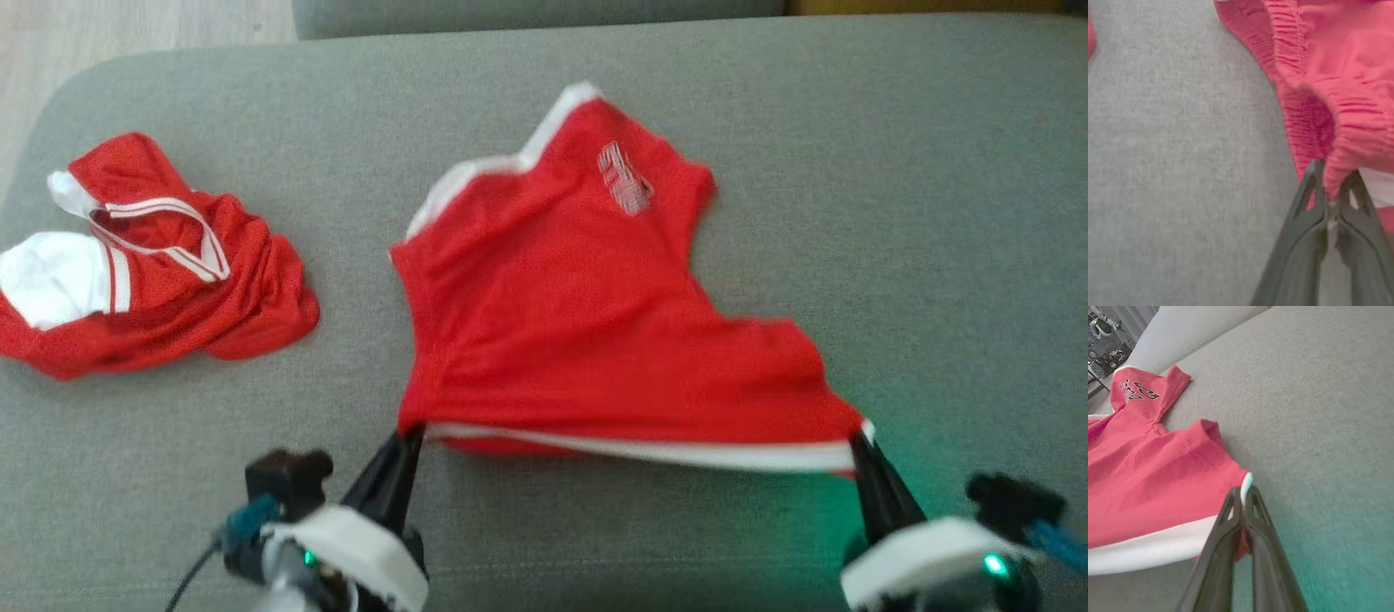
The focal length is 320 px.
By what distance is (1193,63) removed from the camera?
0.630 feet

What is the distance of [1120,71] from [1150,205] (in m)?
0.075

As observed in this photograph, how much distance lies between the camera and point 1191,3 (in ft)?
0.734

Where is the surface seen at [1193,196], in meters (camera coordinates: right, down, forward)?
(-0.020, 0.019, 0.152)

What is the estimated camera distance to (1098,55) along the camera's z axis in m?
0.186

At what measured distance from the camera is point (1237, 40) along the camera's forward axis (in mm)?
208

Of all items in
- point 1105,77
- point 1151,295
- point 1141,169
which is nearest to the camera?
point 1151,295

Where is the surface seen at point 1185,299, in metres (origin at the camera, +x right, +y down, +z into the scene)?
(-0.020, 0.056, 0.134)

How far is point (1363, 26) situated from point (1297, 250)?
195 mm

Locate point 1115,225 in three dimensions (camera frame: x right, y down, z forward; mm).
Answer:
(-48, 28, 143)

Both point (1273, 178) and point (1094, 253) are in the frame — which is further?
point (1273, 178)

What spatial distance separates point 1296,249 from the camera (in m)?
0.070

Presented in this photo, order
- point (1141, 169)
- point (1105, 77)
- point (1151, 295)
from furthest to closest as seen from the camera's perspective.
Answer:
point (1105, 77)
point (1141, 169)
point (1151, 295)

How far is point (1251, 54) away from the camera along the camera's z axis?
203mm

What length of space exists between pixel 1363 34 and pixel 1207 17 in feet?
0.339

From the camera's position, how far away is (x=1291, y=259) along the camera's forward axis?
0.067 meters

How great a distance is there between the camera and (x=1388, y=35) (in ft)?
0.667

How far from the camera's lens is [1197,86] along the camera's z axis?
0.183m

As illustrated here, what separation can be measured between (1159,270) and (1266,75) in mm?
118

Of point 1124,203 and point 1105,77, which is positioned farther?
point 1105,77

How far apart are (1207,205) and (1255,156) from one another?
0.110 ft

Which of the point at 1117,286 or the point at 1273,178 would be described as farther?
the point at 1273,178

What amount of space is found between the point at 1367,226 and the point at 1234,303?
0.082m
